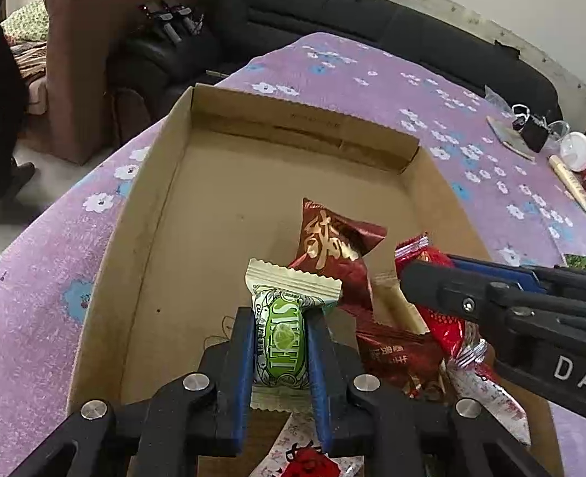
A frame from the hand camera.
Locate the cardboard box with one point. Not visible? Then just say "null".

(151, 202)

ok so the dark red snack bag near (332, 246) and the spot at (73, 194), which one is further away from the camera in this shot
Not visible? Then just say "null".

The spot at (73, 194).

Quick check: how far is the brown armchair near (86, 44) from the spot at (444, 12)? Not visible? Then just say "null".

1.624 metres.

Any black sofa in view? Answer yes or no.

Yes.

